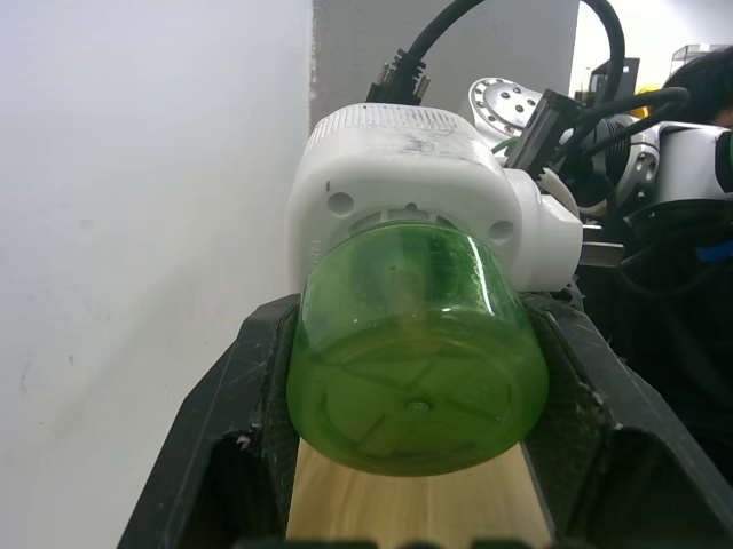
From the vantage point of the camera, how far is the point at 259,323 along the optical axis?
0.077 meters

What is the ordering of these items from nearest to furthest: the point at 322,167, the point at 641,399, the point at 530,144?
1. the point at 641,399
2. the point at 322,167
3. the point at 530,144

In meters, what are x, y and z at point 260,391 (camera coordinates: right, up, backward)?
(-0.015, -0.017, -0.064)

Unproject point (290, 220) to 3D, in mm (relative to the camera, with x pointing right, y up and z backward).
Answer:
(-17, 12, -98)

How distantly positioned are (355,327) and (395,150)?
0.044m

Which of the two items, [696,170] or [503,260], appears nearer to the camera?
[503,260]

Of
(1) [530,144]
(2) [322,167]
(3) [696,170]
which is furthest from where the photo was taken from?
(3) [696,170]

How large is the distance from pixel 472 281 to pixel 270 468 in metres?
0.041

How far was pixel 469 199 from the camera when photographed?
0.308ft

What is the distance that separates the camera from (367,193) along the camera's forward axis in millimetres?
93

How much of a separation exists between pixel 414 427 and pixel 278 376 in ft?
0.079

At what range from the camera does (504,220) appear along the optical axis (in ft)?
0.317

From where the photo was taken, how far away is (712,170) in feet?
0.815

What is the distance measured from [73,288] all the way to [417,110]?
8.82 inches

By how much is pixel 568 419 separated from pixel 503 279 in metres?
0.025

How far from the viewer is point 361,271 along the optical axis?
0.247ft

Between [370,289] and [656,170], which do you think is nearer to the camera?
[370,289]

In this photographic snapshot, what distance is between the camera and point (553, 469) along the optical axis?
0.233ft

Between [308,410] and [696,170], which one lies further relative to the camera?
[696,170]

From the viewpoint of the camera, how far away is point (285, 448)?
0.236 ft

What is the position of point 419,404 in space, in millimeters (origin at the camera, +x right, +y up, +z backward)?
(8, -21, -72)

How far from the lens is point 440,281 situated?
71 millimetres
